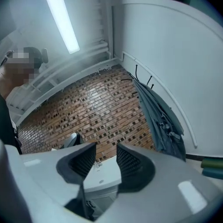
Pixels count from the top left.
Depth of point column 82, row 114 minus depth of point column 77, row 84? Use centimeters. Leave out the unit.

-21.3

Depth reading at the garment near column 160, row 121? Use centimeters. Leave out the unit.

49.9

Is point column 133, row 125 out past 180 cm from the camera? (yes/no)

No

